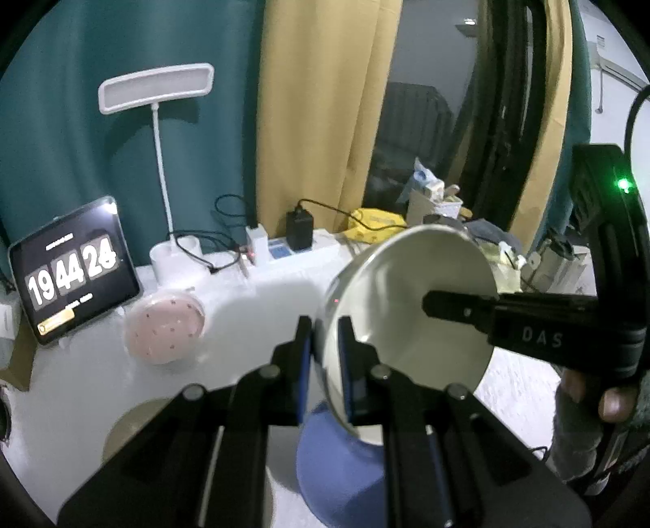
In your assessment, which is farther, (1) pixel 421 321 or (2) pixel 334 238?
(2) pixel 334 238

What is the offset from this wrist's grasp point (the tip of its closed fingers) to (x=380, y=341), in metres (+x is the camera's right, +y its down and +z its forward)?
(0.041, 0.022, 0.037)

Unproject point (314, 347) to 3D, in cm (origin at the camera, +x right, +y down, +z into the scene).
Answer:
(-0.4, 3.8, 10.9)

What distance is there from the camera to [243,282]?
1.363ft

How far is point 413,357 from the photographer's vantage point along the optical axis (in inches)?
6.42

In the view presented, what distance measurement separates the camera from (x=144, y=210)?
1.098 ft

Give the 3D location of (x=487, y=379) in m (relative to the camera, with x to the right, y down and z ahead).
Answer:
(0.244, 0.173, 0.281)

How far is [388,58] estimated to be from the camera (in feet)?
1.03

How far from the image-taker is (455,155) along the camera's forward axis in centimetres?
111.7

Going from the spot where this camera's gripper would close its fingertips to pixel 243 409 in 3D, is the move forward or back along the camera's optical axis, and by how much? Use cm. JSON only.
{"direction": "back", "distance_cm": 7.1}

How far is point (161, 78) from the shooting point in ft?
0.62

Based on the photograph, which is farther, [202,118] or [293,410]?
[202,118]

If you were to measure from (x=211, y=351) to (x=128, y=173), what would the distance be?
0.31m

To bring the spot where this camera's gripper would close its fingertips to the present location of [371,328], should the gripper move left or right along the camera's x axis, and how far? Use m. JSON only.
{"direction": "right", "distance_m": 0.034}

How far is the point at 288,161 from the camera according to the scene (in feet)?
1.29

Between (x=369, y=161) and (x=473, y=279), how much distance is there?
1.257 feet

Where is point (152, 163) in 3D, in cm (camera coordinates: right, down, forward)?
(-25.9, -15.1, 29.3)

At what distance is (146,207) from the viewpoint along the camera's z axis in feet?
1.09

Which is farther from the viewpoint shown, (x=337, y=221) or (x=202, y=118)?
(x=337, y=221)

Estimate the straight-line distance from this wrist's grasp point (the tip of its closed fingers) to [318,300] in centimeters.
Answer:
27.1

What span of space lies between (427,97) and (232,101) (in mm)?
849

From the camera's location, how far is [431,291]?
160 millimetres

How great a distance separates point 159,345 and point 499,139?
1272 mm

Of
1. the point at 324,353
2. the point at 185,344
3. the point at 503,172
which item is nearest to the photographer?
the point at 324,353

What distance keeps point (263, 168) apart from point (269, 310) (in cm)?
23.0

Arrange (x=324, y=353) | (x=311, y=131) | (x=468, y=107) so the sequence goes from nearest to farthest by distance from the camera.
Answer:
(x=324, y=353)
(x=311, y=131)
(x=468, y=107)

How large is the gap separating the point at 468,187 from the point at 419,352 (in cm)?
115.8
